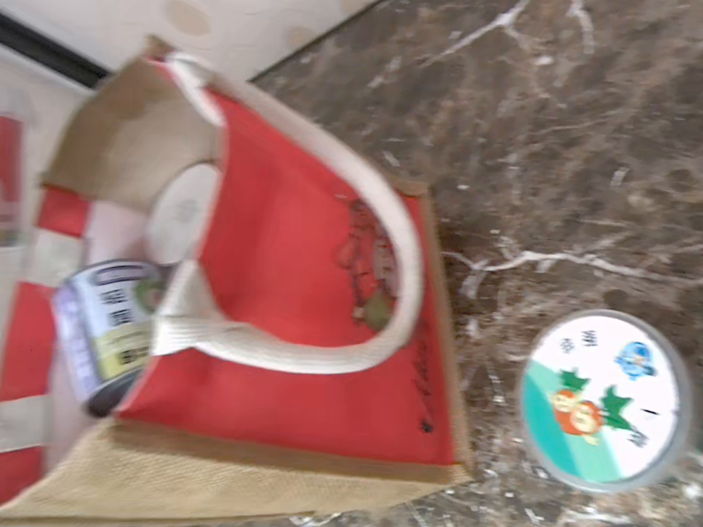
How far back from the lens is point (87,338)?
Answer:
The camera is 35.6 cm from point (87,338).
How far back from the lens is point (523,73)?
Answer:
I'd estimate 40.4 cm.
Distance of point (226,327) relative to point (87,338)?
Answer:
It comes to 19.3 cm.
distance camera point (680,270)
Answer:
Close to 27.2 cm.
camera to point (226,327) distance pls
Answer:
Close to 20.9 cm.
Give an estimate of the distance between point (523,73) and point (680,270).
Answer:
It comes to 21.2 cm.
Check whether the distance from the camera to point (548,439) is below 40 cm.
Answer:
Yes.
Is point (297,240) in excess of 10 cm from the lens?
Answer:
Yes.
